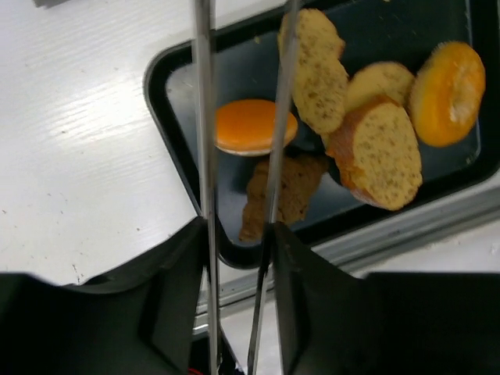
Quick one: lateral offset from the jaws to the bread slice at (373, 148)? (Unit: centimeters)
12.2 centimeters right
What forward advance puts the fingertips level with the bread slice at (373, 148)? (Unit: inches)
roughly 5.2 inches
